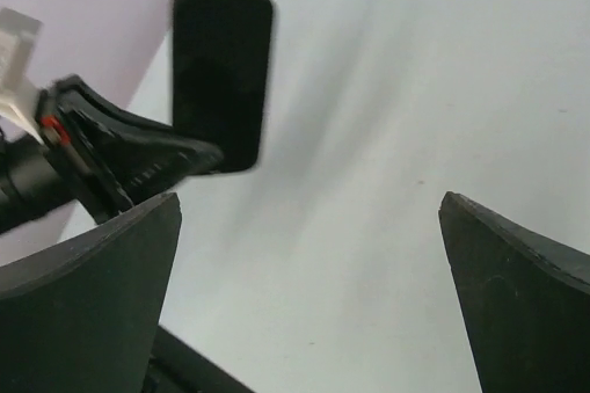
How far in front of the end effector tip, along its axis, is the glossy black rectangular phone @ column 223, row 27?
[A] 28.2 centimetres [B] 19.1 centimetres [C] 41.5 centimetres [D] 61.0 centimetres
[B]
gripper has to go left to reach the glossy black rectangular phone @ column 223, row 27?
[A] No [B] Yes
[B]
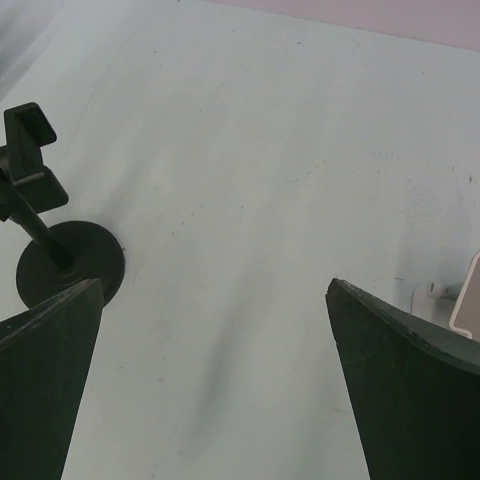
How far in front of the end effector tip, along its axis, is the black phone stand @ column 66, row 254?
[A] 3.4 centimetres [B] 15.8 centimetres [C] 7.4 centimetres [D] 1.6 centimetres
[B]
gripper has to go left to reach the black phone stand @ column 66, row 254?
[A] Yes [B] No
[A]
